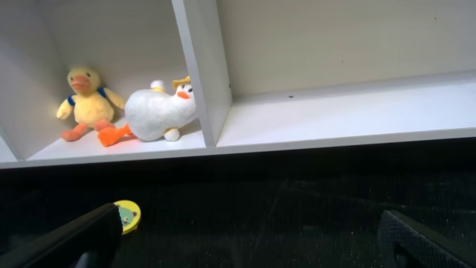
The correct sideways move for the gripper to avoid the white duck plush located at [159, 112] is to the right.
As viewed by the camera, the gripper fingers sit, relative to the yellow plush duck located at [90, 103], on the right.
